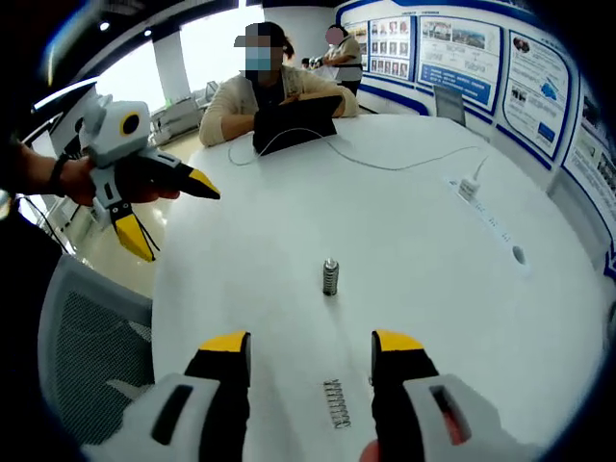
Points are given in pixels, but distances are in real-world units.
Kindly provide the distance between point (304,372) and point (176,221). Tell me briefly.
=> Estimated: 33.3 cm.
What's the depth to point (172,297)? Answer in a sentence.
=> The depth is 22.0 cm.
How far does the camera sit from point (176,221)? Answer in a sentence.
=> It's about 31.9 cm away.
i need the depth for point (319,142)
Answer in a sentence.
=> Point (319,142) sits about 47.6 cm away.
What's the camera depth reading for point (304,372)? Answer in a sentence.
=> Point (304,372) sits about 16.6 cm away.
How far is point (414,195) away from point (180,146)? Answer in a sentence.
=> It's about 382.7 cm.
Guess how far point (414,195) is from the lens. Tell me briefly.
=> 32.3 cm from the camera.
